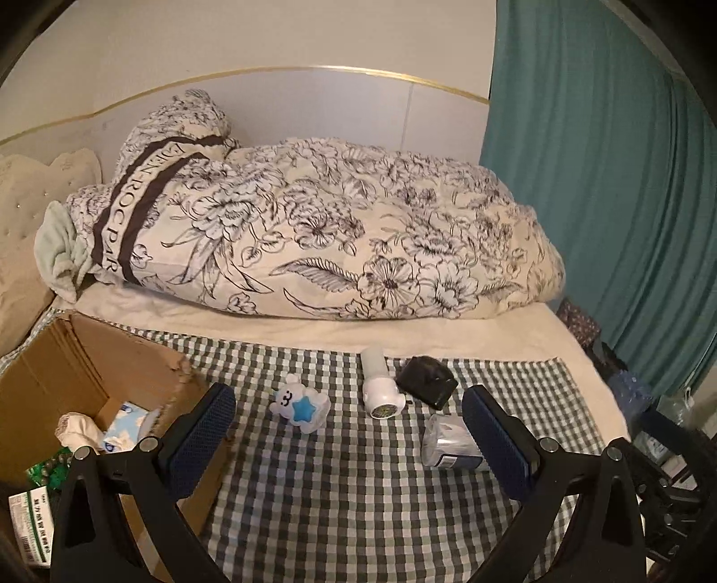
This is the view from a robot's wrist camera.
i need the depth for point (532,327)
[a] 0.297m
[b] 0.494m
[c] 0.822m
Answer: [b]
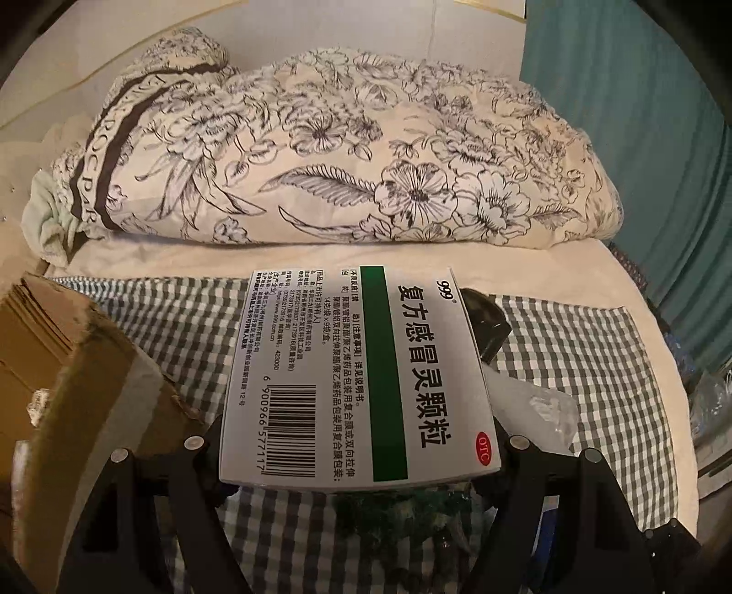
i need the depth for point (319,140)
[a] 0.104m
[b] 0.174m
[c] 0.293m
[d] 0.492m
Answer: [c]
